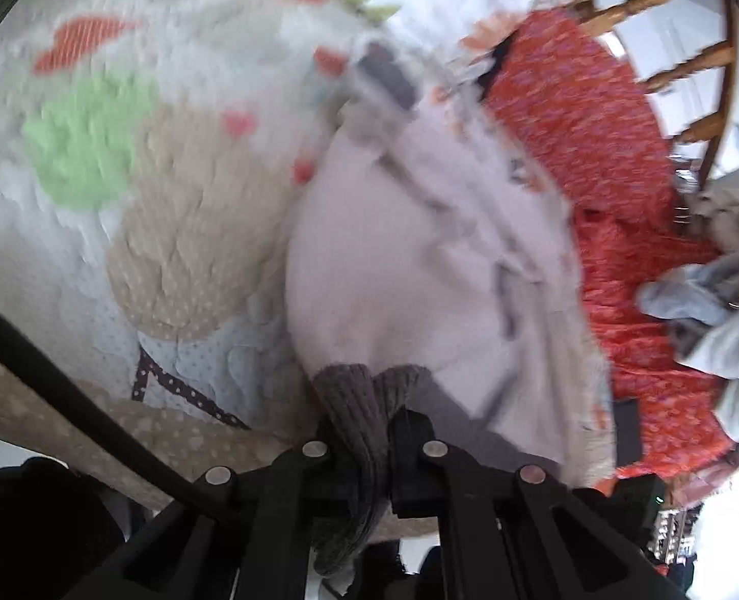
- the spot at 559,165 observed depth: 63.7 cm
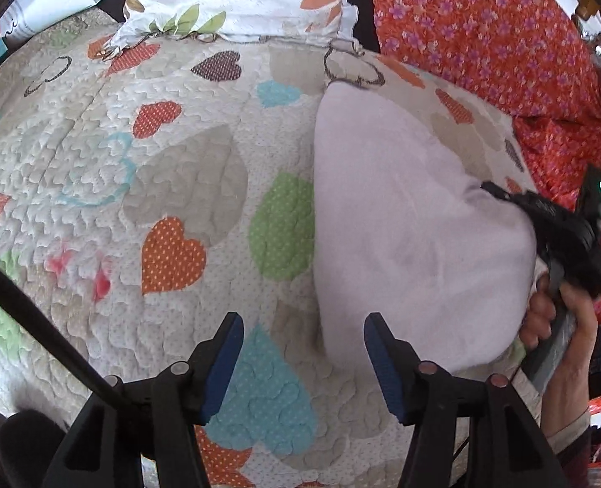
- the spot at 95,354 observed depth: 12.9 cm
